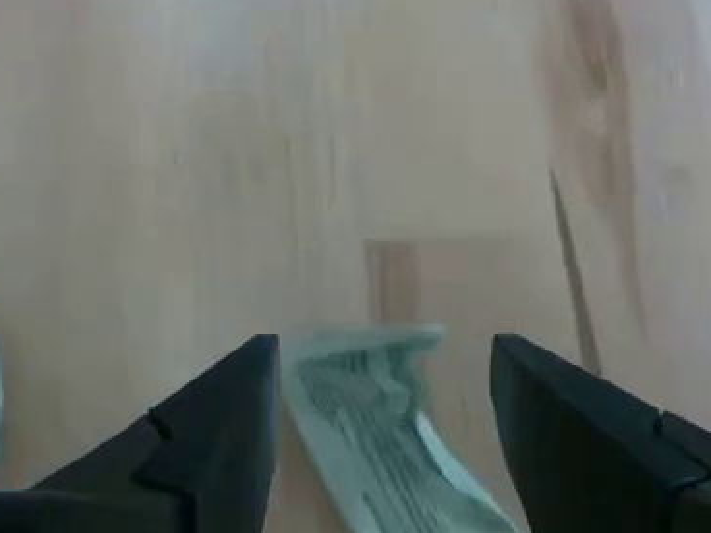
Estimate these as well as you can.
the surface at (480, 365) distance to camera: 13.1 centimeters
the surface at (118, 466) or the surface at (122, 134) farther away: the surface at (122, 134)
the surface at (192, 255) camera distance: 13.2 centimeters
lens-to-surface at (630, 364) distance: 13.3 centimeters
